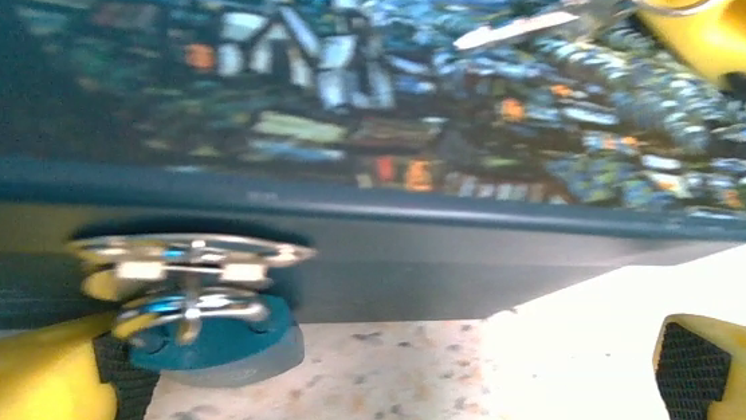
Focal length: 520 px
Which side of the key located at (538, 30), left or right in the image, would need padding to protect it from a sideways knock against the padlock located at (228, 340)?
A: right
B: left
B: left

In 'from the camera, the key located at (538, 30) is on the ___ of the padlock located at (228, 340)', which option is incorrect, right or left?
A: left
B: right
A: left

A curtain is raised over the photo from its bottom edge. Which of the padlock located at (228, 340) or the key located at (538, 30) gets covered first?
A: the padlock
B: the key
A: the padlock

